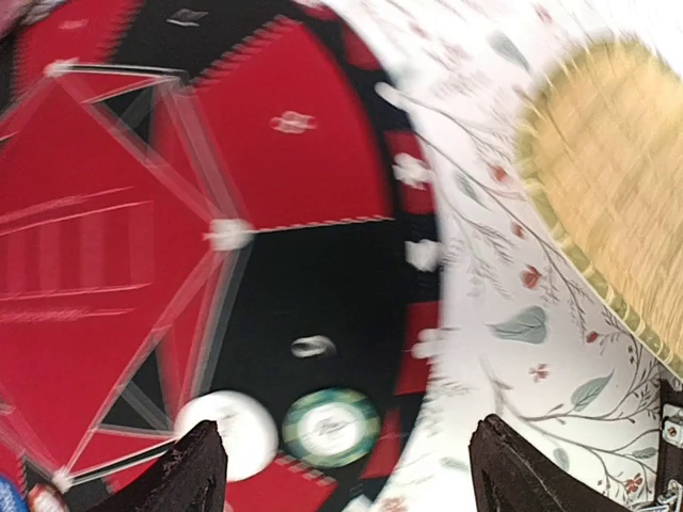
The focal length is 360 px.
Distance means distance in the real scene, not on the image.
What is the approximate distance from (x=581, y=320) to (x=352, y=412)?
12.7cm

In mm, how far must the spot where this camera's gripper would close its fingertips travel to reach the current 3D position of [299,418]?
73

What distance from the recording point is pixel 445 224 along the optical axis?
16.9 cm

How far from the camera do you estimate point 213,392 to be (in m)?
0.16

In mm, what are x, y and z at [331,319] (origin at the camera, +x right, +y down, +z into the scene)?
(-6, 30, 163)

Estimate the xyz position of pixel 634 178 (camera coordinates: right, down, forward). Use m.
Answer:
(0.167, -0.043, 0.160)

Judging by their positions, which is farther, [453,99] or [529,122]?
[453,99]

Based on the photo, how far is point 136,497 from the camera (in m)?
0.06

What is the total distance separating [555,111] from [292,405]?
0.19 metres

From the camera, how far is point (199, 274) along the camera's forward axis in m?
0.17

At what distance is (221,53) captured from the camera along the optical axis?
18.1 centimetres

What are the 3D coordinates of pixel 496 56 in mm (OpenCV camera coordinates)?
(90, -116, 179)

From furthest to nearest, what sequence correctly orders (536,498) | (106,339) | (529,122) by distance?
(106,339) → (529,122) → (536,498)

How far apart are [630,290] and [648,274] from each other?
0.075 ft

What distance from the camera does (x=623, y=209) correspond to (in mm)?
157

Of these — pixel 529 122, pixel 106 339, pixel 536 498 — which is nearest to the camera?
pixel 536 498

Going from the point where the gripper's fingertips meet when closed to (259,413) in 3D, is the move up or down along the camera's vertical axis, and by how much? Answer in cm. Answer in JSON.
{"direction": "down", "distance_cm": 2.4}

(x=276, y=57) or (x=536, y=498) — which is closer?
(x=536, y=498)

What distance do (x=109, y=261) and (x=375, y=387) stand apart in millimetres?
153

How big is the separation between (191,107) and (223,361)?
13.5 centimetres

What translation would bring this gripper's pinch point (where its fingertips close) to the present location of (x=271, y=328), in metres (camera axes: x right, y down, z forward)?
(-0.035, -0.018, 0.070)

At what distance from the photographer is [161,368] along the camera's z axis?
16.2 centimetres

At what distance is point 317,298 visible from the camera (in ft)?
0.54

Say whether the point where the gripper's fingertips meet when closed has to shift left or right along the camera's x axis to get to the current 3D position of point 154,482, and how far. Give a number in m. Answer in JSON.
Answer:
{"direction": "left", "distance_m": 0.048}

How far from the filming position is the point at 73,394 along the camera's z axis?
16.1cm

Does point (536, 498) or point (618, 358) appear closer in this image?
point (536, 498)

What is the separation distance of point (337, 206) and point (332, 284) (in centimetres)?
3.6
